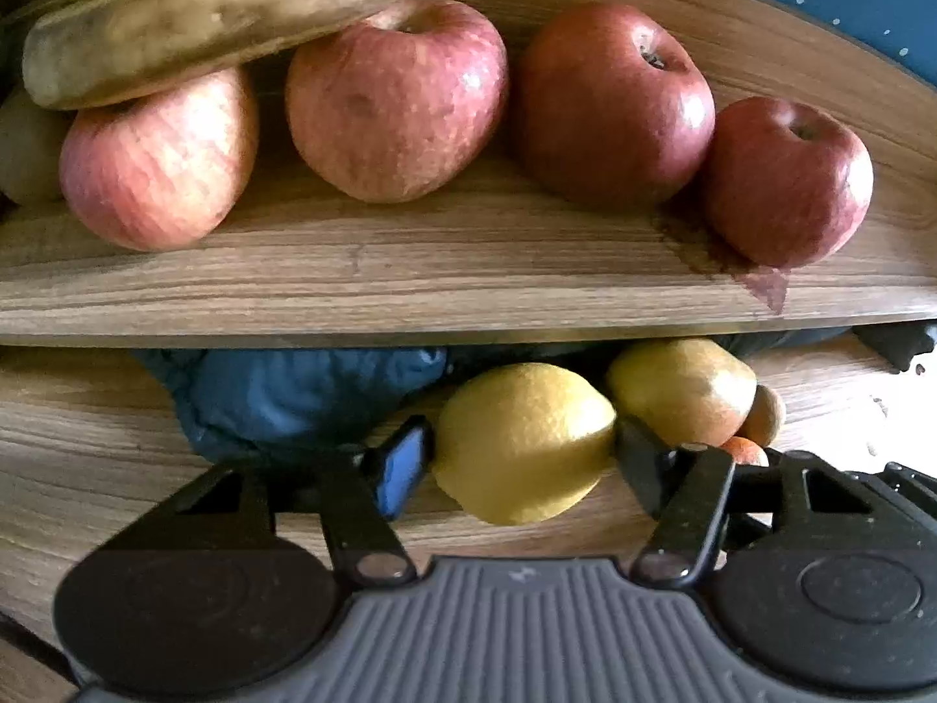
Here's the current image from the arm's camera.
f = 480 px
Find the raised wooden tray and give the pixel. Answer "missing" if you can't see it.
(493,274)
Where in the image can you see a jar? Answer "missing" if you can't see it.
missing
